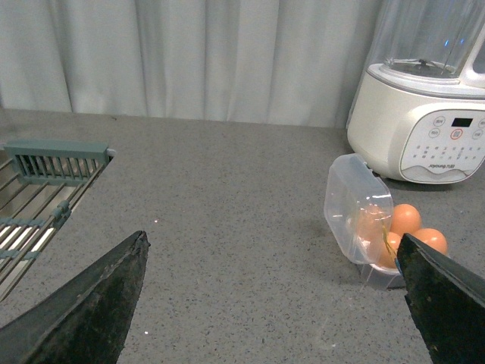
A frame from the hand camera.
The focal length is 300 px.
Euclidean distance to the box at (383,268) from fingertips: 11.2 in
